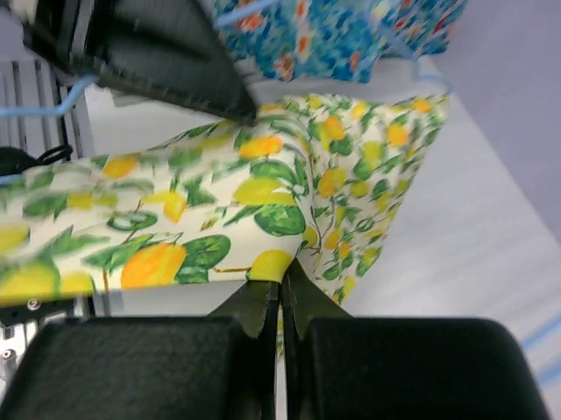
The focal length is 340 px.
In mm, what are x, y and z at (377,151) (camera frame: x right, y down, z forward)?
(59, -39, 217)

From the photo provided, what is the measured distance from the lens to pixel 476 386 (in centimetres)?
3.0

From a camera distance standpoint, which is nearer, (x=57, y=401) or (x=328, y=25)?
(x=57, y=401)

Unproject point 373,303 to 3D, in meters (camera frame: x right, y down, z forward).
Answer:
(0.126, 0.126, 0.481)

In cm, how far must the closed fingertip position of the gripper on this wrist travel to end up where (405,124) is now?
13.2

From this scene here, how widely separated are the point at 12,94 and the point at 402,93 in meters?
0.676

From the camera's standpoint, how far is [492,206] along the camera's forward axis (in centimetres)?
61.1

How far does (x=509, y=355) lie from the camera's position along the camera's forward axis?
0.032 metres

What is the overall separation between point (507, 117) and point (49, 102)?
30.76 inches

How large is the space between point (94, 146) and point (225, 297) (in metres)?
0.294

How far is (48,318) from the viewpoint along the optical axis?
1.266 feet

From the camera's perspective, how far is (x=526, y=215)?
620mm

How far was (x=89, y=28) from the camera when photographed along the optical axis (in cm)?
12.6

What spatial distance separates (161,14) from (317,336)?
150mm

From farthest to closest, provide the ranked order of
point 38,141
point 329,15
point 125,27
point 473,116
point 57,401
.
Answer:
point 473,116 > point 38,141 > point 329,15 > point 125,27 > point 57,401

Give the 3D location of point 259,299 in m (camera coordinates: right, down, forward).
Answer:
(-0.007, 0.023, 0.090)

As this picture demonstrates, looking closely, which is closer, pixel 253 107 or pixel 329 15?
pixel 253 107

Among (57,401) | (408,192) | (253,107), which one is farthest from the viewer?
(408,192)

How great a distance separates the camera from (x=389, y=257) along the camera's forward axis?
52.0 centimetres

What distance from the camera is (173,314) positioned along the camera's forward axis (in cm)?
41.9

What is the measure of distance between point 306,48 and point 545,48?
430mm

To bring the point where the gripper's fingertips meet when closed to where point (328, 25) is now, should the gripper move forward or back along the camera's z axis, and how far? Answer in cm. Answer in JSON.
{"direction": "forward", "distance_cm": 24.4}

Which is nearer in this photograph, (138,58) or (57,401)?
(57,401)

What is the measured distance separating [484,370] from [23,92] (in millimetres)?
664

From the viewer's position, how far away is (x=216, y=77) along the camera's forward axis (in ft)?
0.504

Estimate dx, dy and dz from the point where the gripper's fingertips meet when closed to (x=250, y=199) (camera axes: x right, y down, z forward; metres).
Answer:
(-0.013, -0.026, 0.000)

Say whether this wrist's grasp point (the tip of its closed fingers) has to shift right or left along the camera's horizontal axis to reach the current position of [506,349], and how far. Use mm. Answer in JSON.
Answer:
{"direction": "right", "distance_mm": 23}
